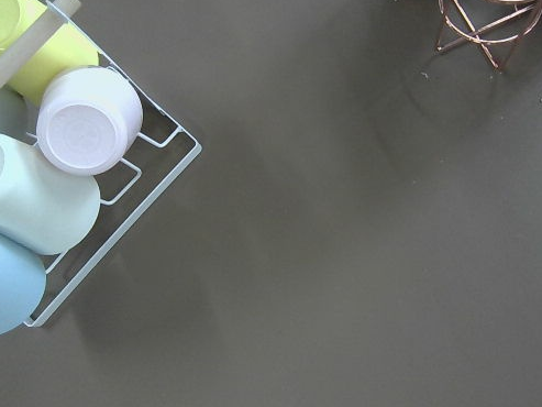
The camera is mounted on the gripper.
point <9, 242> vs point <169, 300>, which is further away point <169, 300>
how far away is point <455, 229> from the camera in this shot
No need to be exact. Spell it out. forty-four centimetres
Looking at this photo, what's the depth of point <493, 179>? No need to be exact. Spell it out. forty-four centimetres
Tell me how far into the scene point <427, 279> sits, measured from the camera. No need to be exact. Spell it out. forty-three centimetres
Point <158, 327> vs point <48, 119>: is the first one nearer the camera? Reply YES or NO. NO
